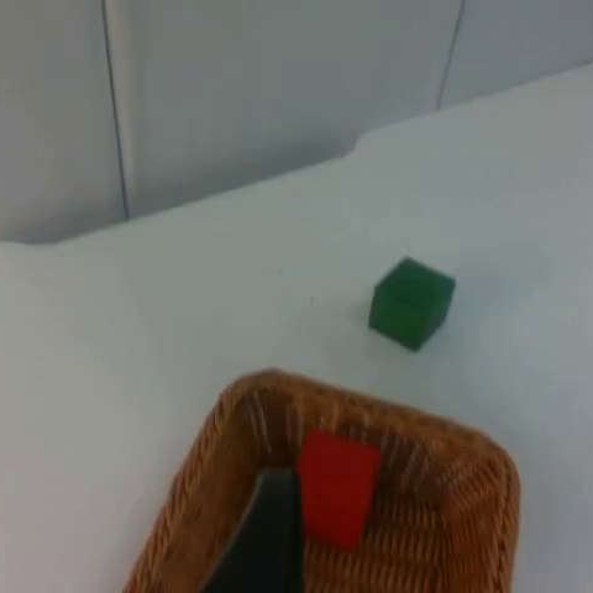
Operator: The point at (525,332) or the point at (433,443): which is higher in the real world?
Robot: The one that's higher is the point at (433,443).
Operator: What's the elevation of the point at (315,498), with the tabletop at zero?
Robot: The point at (315,498) is 0.061m above the tabletop.
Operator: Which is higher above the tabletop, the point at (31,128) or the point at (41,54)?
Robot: Of the point at (31,128) and the point at (41,54), the point at (41,54) is higher.
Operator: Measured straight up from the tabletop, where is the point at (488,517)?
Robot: The point at (488,517) is 0.051m above the tabletop.
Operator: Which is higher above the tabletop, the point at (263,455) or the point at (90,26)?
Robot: Of the point at (263,455) and the point at (90,26), the point at (90,26) is higher.
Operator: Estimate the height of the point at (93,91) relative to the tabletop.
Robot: Relative to the tabletop, the height of the point at (93,91) is 0.127m.
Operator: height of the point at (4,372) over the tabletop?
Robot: Measured up from the tabletop, the point at (4,372) is at 0.000m.
